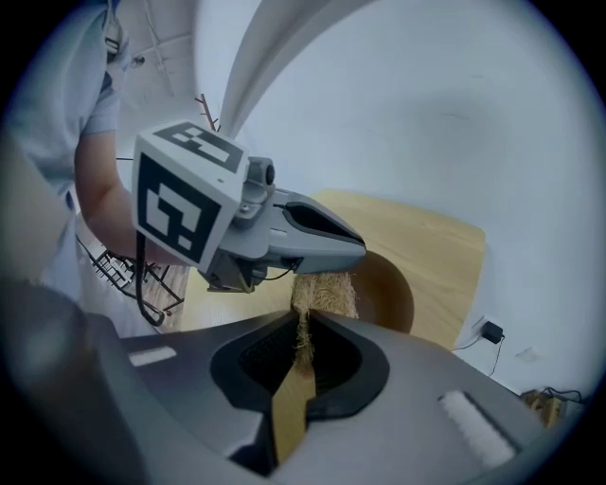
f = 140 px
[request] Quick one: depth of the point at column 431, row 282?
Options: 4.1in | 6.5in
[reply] 6.5in
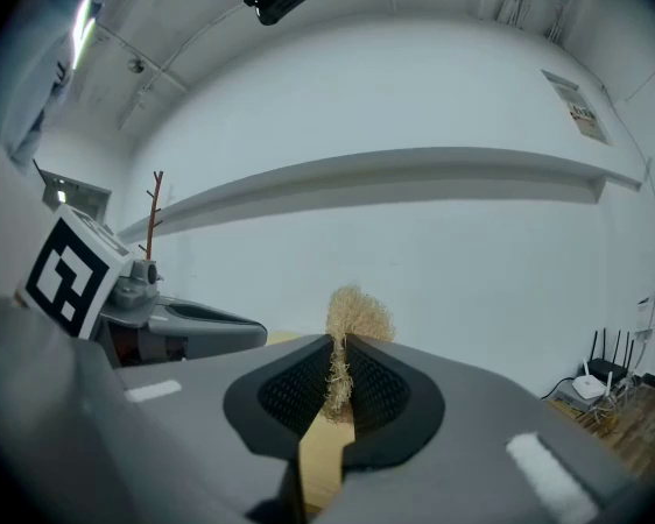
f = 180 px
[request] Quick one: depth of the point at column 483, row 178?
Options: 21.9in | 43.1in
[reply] 21.9in
